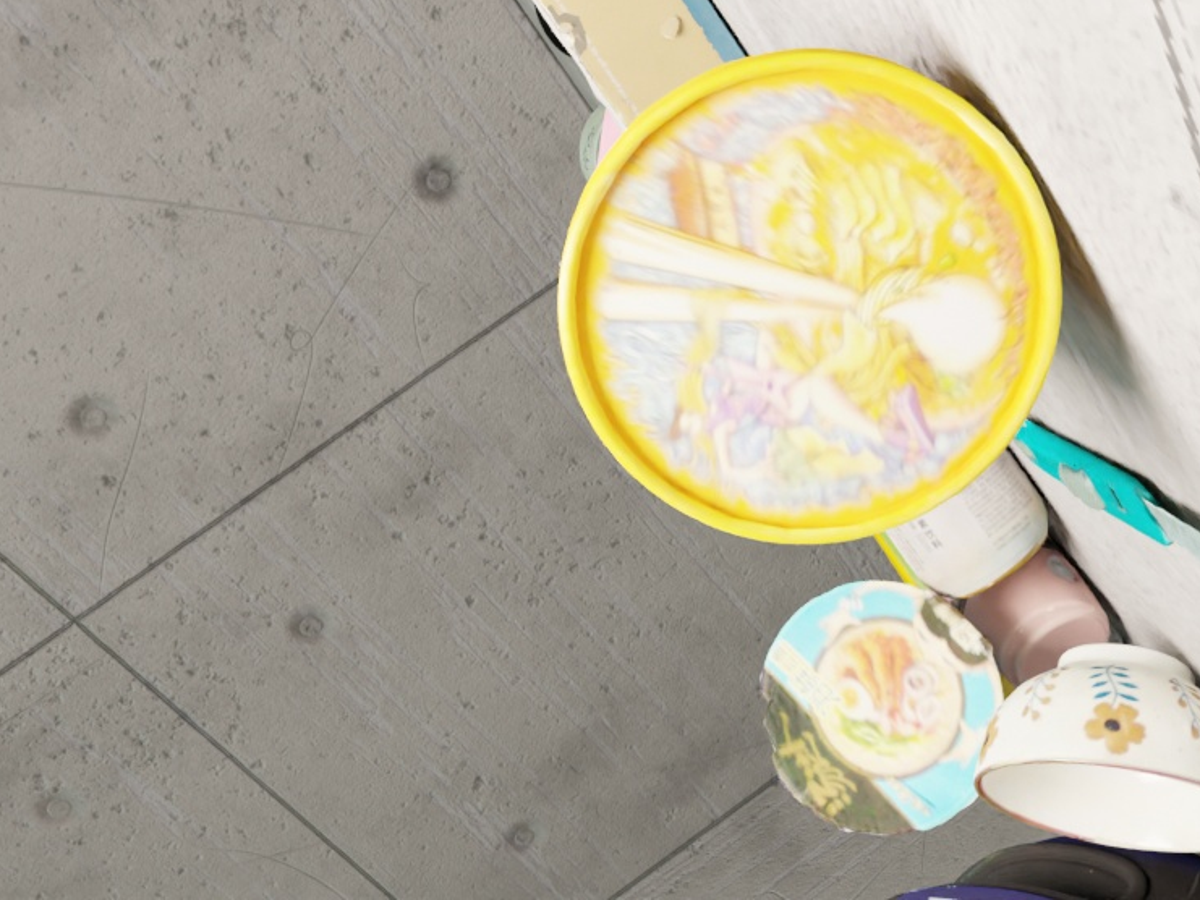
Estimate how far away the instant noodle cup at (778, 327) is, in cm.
39.9
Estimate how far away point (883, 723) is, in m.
0.65
